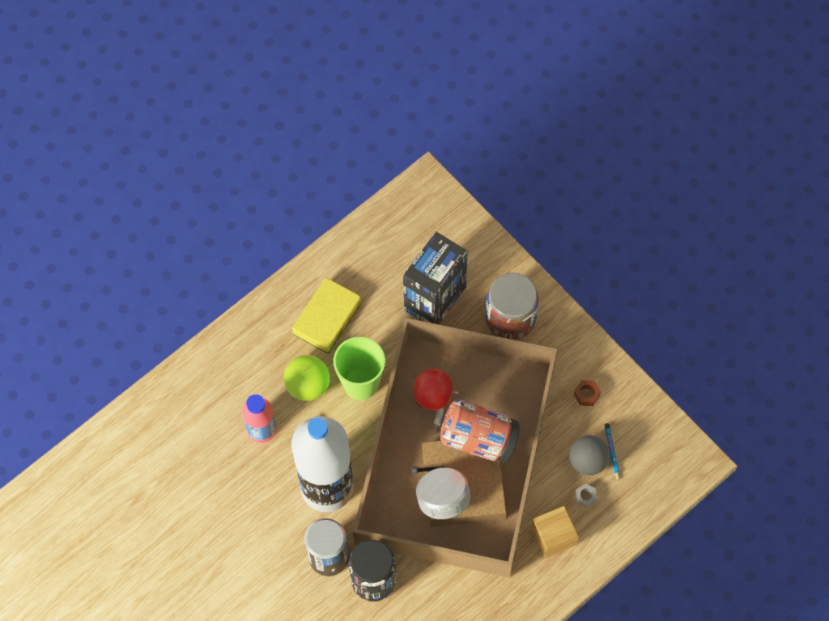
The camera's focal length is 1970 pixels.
Across, is the block @ (554, 531) bigger than 0.1 m? True or false?
=> false
Across, is the ball @ (589, 455) bigger than 0.032 m? True or false?
=> true
Across, is the jar @ (372, 570) bigger than 0.05 m? True or false?
=> true
